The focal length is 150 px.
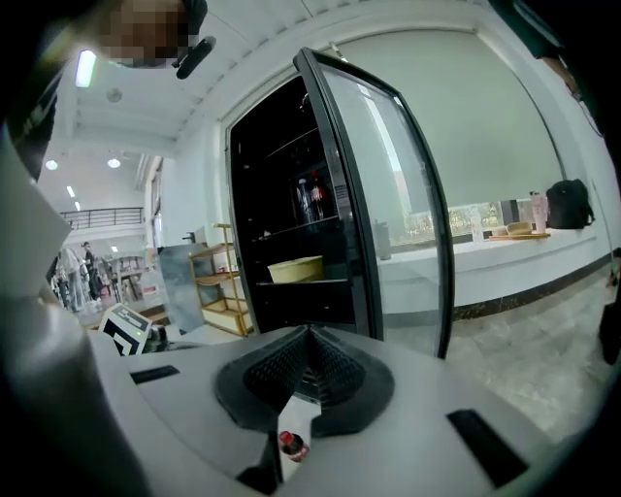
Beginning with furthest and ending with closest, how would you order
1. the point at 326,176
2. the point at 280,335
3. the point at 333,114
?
1. the point at 326,176
2. the point at 333,114
3. the point at 280,335

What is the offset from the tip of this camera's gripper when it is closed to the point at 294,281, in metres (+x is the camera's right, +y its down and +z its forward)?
(-0.034, 0.025, 0.256)

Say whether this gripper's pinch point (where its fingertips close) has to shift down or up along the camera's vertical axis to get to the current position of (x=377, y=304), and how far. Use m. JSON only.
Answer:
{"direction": "down", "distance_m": 0.039}

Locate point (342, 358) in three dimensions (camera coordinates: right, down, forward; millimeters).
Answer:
(18, 61, 71)

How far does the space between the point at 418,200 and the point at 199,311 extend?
1758 millimetres

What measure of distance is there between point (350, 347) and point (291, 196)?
0.631m

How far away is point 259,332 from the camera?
1.420 ft

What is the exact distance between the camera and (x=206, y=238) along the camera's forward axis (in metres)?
1.411

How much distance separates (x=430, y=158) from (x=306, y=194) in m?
0.460

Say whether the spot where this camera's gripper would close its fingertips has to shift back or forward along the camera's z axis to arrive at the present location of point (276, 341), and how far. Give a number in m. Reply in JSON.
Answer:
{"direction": "back", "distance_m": 0.025}

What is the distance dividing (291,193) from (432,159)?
543mm

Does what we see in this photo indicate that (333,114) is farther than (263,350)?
Yes

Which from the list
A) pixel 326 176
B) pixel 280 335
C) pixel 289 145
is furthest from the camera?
pixel 326 176

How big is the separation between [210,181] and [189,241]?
2.438 feet

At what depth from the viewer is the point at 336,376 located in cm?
7.3

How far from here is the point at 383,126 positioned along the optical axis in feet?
1.160

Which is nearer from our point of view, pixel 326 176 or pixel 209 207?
pixel 326 176

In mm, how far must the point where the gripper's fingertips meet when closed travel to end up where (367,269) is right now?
147

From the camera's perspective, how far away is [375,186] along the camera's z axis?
1.367 ft

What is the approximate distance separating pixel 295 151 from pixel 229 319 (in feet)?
3.618

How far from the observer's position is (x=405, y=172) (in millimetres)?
365

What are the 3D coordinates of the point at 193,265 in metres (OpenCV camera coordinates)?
(-1.123, 0.149, 1.184)

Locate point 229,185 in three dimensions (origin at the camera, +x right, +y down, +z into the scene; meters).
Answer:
(-0.263, -0.208, 0.418)

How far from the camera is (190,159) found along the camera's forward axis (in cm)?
155.2

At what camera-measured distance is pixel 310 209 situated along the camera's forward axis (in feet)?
1.915

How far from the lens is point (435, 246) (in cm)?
36.5
